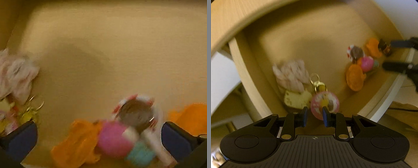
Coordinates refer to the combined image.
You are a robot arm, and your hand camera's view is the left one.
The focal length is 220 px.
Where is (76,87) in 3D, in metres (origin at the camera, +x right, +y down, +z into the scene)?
(-0.033, 0.005, 0.267)

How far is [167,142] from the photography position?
0.117 metres

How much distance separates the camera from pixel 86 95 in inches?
10.28

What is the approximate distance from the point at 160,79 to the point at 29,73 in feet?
0.551

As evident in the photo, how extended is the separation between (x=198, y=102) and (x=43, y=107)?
0.611ft

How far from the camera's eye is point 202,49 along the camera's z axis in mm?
253

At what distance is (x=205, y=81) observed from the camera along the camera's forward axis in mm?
239

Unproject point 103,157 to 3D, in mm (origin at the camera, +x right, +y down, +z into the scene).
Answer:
(0, 82, 236)

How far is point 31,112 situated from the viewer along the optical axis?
269mm

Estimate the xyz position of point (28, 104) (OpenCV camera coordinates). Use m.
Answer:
(-0.097, 0.027, 0.274)

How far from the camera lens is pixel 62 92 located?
0.269 meters

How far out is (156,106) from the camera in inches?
9.39

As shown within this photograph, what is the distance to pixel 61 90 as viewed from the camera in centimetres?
27.0

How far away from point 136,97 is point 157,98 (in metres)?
0.024

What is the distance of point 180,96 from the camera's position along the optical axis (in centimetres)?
23.8

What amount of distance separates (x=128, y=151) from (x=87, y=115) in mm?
65

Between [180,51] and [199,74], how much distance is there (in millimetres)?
37

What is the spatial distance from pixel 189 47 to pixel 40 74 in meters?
0.197
